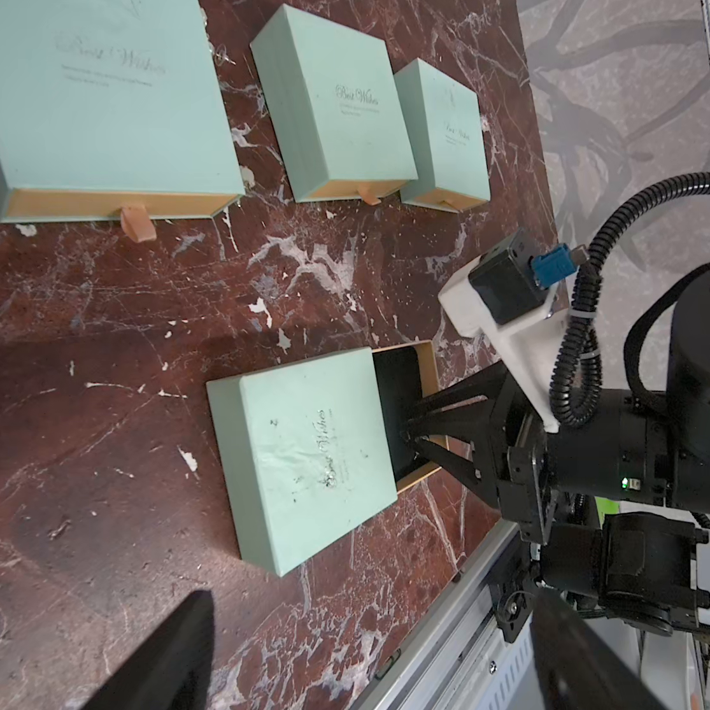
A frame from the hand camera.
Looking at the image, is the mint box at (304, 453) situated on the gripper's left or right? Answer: Left.
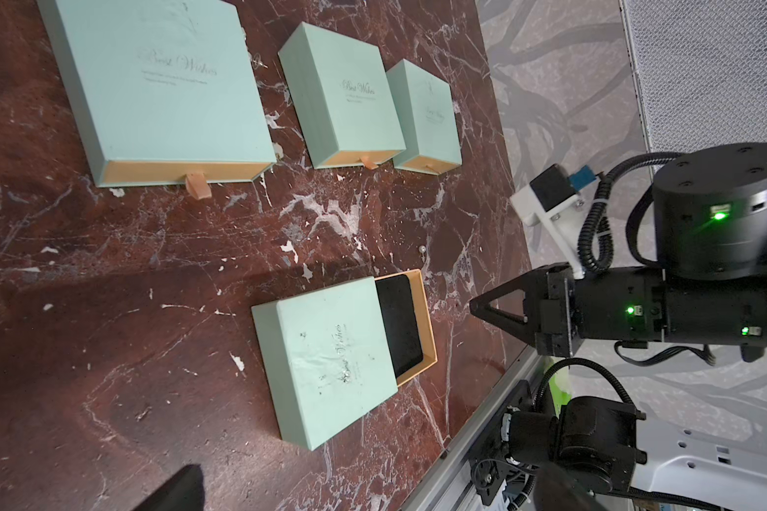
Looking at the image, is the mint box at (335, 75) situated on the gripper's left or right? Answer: Left.
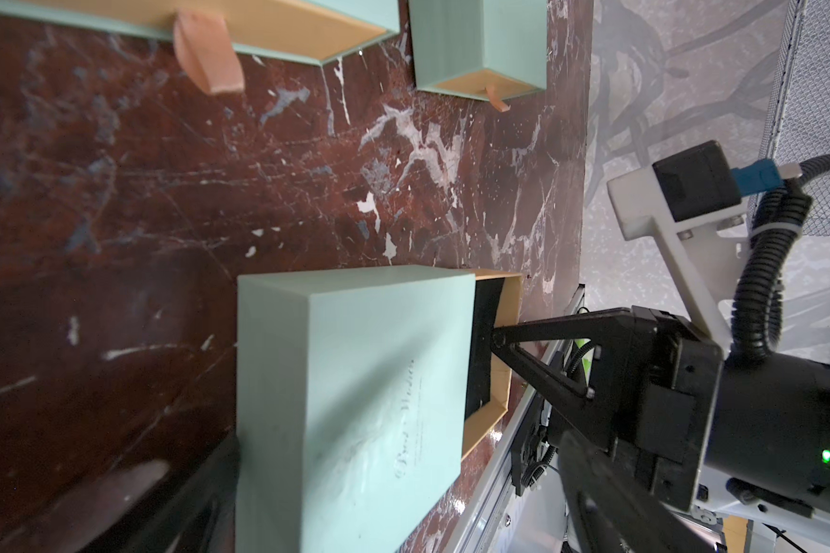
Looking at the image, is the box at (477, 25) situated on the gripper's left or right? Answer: Right.
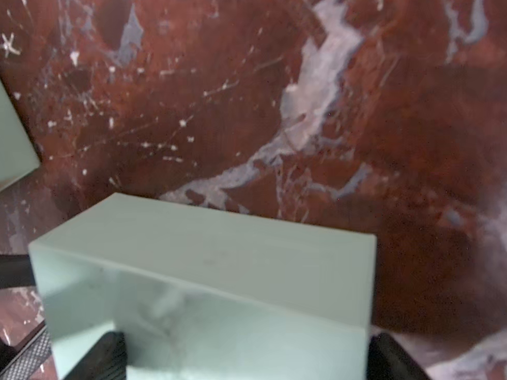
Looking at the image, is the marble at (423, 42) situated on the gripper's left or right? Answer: Right.
